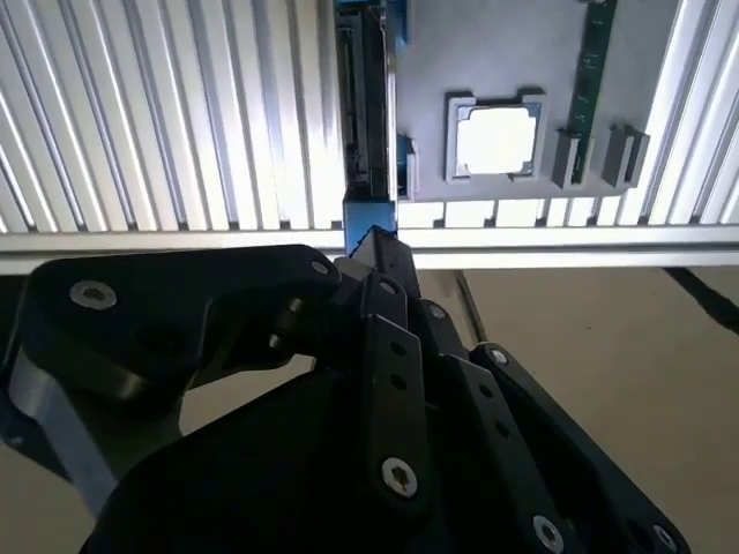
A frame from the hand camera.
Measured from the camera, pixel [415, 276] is 5.9 inches away.
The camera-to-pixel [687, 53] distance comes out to 11.3 inches.
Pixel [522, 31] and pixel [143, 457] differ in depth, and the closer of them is pixel [143, 457].
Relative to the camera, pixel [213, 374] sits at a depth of 3.9 inches.
